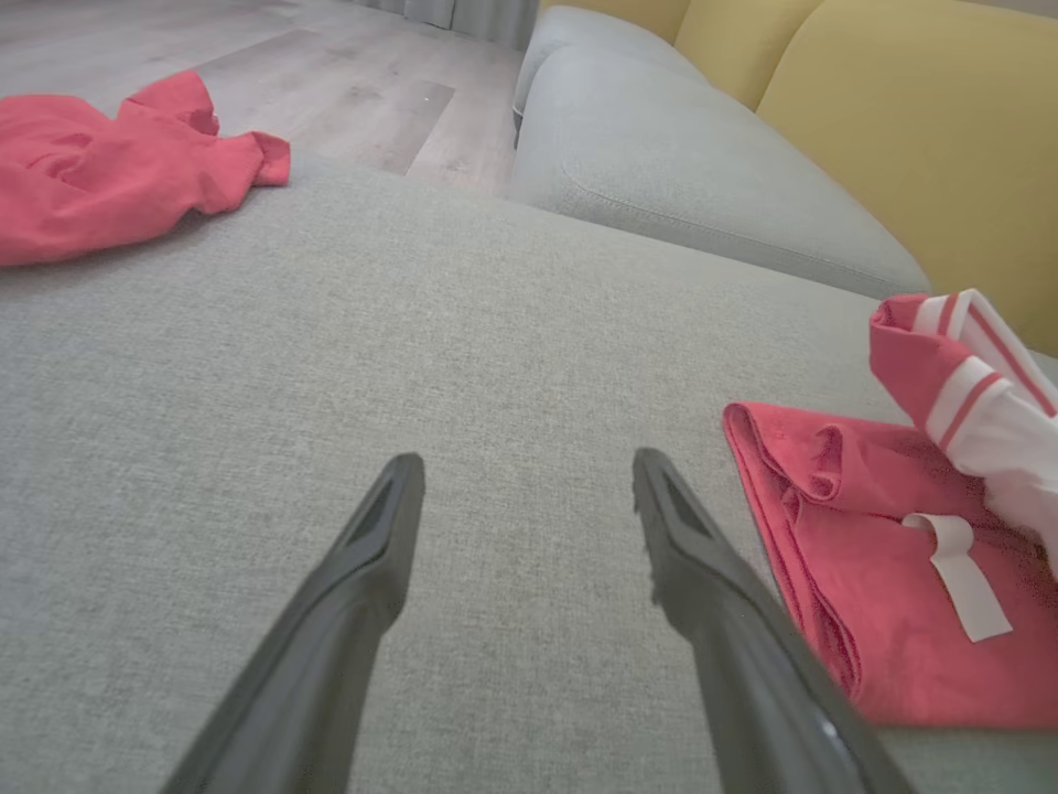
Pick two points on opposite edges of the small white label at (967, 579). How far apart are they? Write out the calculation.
Physical span ≈ 5.1 cm
Endpoints: (930, 515), (999, 634)
Span in pixels = √((999 - 930)² + (634 - 515)²) = 138 px
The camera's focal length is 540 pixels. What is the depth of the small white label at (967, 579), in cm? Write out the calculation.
Distance from the camera = focal length × physical span / span in pixels = 540 × 5.1 / 138 = 20.0 cm
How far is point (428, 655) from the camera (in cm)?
16.1
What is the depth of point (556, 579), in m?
0.186
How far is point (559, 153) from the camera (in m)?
0.714
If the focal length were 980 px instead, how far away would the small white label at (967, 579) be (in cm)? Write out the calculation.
Distance from the camera = focal length × physical span / span in pixels = 980 × 5.1 / 138 = 36.2 cm
